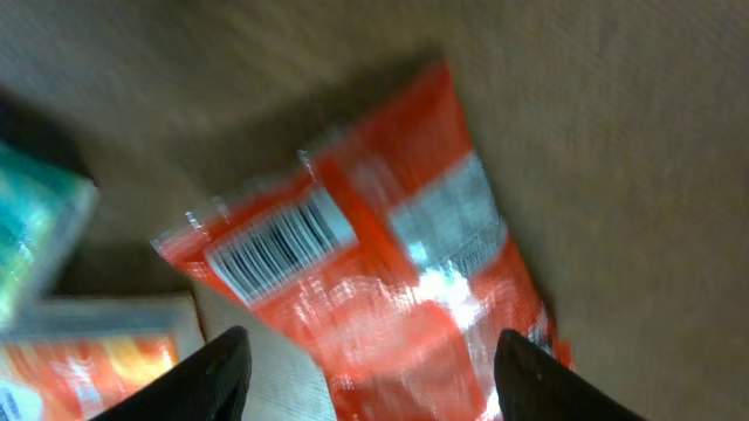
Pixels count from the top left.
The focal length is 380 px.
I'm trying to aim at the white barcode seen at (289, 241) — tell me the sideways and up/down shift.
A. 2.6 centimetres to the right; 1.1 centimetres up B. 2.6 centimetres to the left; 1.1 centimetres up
B
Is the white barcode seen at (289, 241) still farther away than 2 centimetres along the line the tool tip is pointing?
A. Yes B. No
A
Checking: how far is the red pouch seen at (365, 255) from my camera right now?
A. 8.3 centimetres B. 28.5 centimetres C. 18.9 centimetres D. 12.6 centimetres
D
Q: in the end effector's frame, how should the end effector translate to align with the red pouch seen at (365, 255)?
0.2 centimetres to the left; 0.5 centimetres up.
